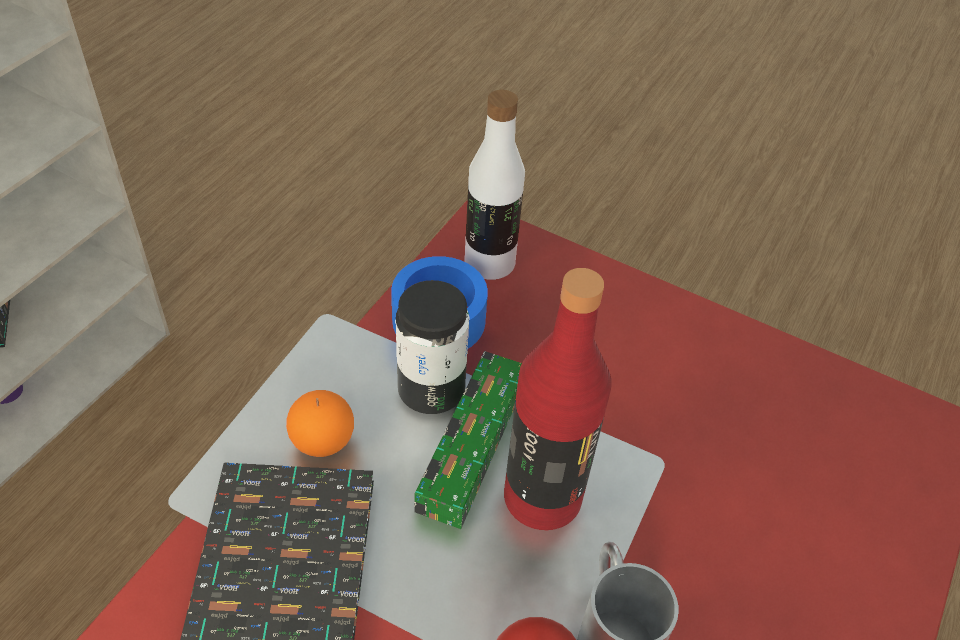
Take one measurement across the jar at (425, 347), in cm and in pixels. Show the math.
Actual size ≈ 6.8 cm
Edges: (396, 347), (467, 347)
Apparent size = 467 − 396 = 71 px
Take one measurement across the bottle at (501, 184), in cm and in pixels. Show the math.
Actual size ≈ 5.8 cm
Edges: (468, 182), (523, 186)
Apparent size = √((523 − 468)² + (186 − 182)²) = 55 px
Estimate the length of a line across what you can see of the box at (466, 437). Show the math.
Actual size ≈ 5.2 cm
Edges: (446, 428), (495, 450)
Apparent size = √((495 − 446)² + (450 − 428)²) = 54 px
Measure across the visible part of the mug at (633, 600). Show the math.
Actual size ≈ 7.0 cm
Edges: (592, 590), (677, 612)
Apparent size = √((677 − 592)² + (612 − 590)²) = 88 px
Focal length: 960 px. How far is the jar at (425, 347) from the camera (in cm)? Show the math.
Depth = focal length × actual size / apparent size = 960 × 6.8 / 71 = 91.9 cm
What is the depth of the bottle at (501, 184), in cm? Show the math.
Depth = focal length × actual size / apparent size = 960 × 5.8 / 55 = 101.2 cm
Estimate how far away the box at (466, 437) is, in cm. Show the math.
Depth = focal length × actual size / apparent size = 960 × 5.2 / 54 = 92.4 cm
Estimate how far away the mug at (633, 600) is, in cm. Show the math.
Depth = focal length × actual size / apparent size = 960 × 7.0 / 88 = 76.4 cm
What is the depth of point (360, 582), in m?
0.854
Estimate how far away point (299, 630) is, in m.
0.805
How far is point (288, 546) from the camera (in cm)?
85.4
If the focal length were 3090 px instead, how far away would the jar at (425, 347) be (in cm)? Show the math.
Depth = focal length × actual size / apparent size = 3090 × 6.8 / 71 = 295.9 cm
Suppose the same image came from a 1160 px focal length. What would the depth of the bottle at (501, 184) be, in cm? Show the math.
Depth = focal length × actual size / apparent size = 1160 × 5.8 / 55 = 122.3 cm
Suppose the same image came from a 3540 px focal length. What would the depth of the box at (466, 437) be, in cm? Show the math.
Depth = focal length × actual size / apparent size = 3540 × 5.2 / 54 = 340.9 cm
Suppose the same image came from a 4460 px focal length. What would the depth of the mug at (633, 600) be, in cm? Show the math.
Depth = focal length × actual size / apparent size = 4460 × 7.0 / 88 = 354.8 cm
